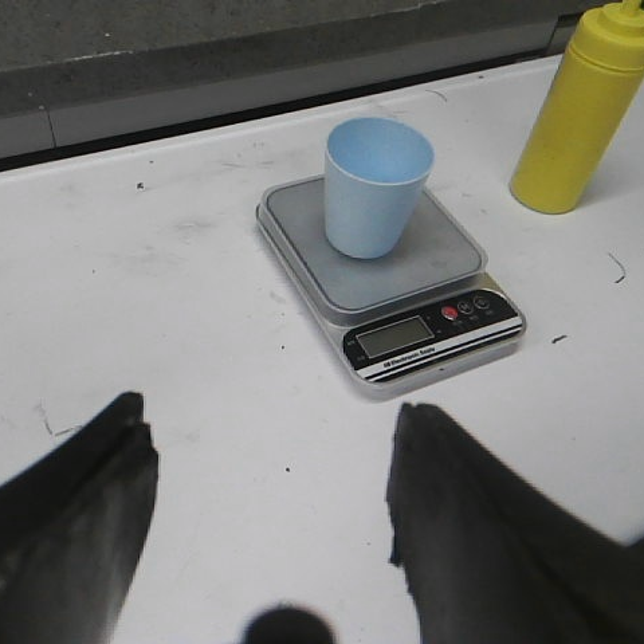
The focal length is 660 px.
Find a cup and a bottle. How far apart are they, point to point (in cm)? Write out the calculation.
Cup: pixel (380, 160), depth ~ 48.5 cm
Bottle: pixel (615, 40), depth ~ 48.7 cm
Gap across the image ~ 19.3 cm
Depth gap = 48.7 - 48.5 = 0.2 cm
Total distance = sqrt(gap across the image**2 + depth gap**2) = sqrt(19.3**2 + 0.2**2) = 19.3 cm
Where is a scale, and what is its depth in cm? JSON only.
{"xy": [415, 315], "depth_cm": 48.3}
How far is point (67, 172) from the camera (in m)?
0.60
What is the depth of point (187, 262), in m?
0.53
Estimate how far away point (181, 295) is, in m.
0.51
